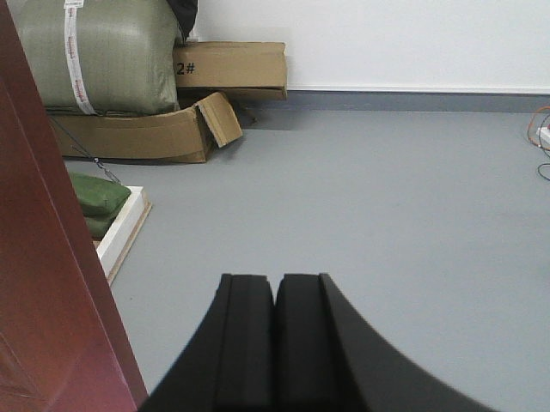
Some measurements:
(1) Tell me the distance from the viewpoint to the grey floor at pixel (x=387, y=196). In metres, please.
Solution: 1.67m.
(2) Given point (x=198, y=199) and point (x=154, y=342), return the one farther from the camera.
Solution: Point (x=198, y=199).
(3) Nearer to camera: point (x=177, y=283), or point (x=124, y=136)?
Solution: Point (x=177, y=283).
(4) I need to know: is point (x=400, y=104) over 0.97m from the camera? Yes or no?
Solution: Yes.
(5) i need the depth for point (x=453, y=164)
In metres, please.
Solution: 1.85m.
